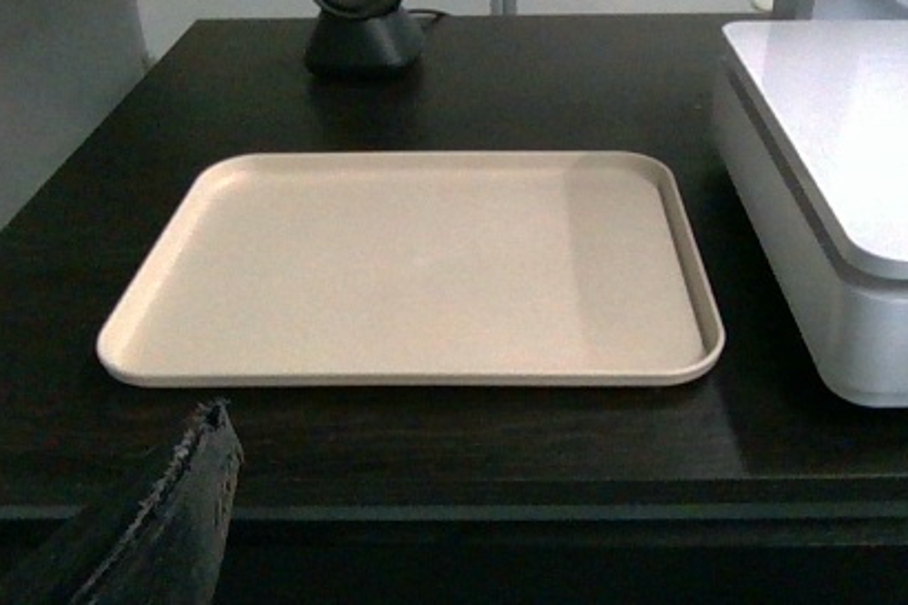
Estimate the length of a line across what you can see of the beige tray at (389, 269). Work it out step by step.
Real span: about 30.3 cm
Edges: (138, 271), (702, 268)
Apparent span = sqrt((702 - 138)^2 + (271 - 268)^2) = 564 px
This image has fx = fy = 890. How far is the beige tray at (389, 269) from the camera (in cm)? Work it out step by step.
Depth = focal length * real span / apparent span = 890 * 30.3 / 564 = 47.8 cm
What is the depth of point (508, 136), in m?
0.641
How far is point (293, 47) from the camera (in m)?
0.799
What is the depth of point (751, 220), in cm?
48.7
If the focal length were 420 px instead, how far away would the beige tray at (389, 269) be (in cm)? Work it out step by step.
Depth = focal length * real span / apparent span = 420 * 30.3 / 564 = 22.6 cm
